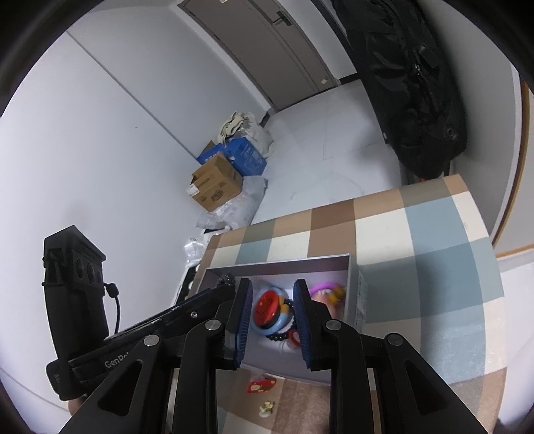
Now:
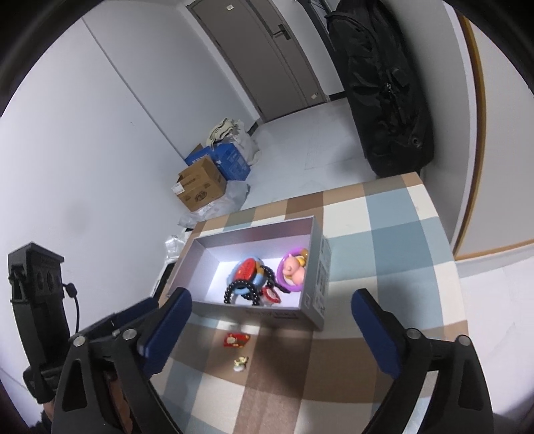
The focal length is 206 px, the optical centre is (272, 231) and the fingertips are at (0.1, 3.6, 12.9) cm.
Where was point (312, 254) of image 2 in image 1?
[350, 300]
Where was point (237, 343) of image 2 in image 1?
[262, 389]
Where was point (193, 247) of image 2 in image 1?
[207, 277]
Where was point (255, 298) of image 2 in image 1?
[280, 341]
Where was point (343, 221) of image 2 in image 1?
[380, 241]
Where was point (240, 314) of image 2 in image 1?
[264, 358]
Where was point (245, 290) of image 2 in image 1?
[268, 330]
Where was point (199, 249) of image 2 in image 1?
[213, 279]
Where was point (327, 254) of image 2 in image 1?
[364, 292]
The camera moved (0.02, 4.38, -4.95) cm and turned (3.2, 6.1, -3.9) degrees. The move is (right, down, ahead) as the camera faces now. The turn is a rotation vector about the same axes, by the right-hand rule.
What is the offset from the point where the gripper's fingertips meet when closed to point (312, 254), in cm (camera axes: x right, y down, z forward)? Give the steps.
Match in image 1: (350, 300)
Lens distortion: too large to triangulate
Estimated depth ≈ 17.9 cm
Right of the camera = (x - centre x) × depth / focal length = (312 - 272) × 17.9 / 206 = 3.5 cm
Down from the camera = (y - centre y) × depth / focal length = (254 - 231) × 17.9 / 206 = 2.0 cm
Offset = (right, down, depth) - fingertips = (3.5, 2.0, 17.9) - (0.1, 3.6, 12.9) = (3.4, -1.6, 5.0) cm
Would the fingertips close on that exact spot? no
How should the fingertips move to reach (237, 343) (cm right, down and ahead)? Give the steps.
Match in image 1: (262, 389)
Lens distortion: too large to triangulate
Estimated depth ≈ 20.3 cm
Right of the camera ≈ -3.9 cm
Down from the camera ≈ 12.4 cm
Offset = (right, down, depth) - fingertips = (-3.9, 12.4, 20.3) - (0.1, 3.6, 12.9) = (-4.0, 8.8, 7.4) cm
Would the fingertips close on that exact spot? no
